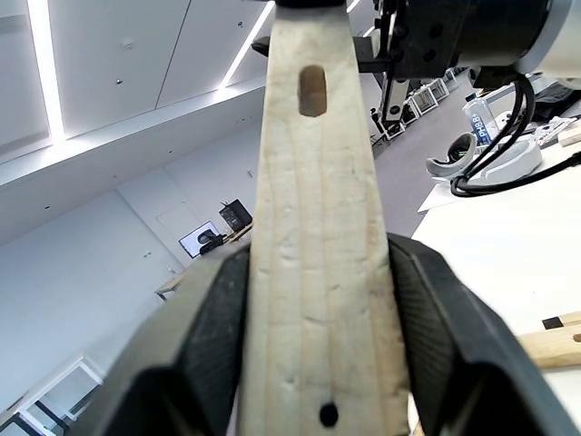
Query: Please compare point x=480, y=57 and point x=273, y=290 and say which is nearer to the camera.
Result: point x=273, y=290
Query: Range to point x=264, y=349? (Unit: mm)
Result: 69 mm
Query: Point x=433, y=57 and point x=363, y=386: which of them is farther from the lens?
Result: point x=433, y=57
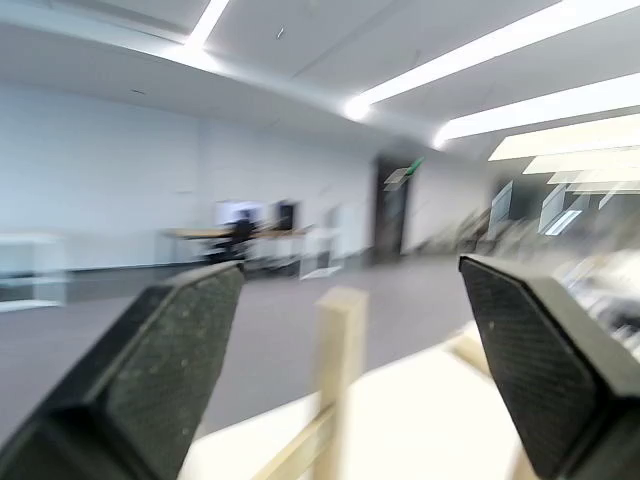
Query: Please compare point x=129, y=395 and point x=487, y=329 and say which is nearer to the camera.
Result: point x=129, y=395
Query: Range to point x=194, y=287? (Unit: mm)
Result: 70 mm
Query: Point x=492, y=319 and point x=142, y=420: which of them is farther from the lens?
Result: point x=492, y=319
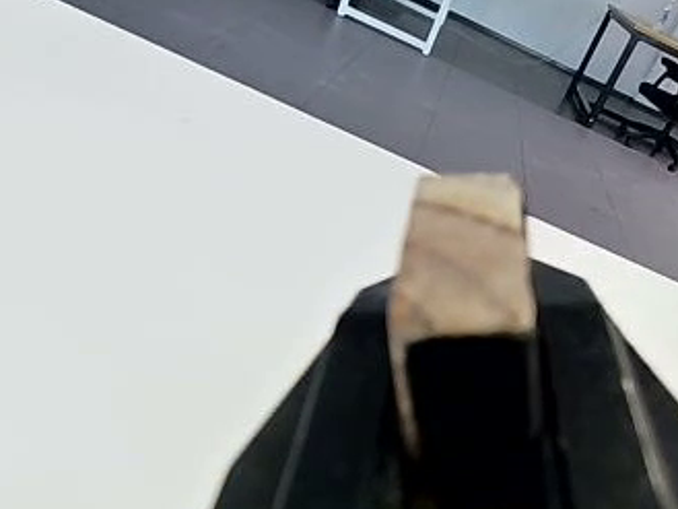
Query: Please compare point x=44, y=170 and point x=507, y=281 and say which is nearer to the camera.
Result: point x=507, y=281
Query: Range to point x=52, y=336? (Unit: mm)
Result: 268 mm
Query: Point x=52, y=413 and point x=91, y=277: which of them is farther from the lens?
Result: point x=91, y=277
